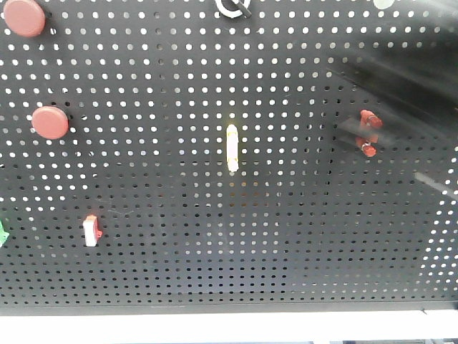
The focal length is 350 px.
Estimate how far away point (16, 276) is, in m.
0.526
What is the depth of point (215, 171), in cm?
45.7
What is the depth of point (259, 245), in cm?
50.6
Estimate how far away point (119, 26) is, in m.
0.376
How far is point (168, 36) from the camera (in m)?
0.382
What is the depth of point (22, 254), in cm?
50.6
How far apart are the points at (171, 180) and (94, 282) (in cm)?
21.6
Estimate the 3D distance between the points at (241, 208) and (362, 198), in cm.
16.5
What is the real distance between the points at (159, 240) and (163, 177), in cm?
10.1
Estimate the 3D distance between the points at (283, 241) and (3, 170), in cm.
38.1
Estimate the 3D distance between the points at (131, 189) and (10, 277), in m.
0.247
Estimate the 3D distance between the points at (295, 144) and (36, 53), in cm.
31.3
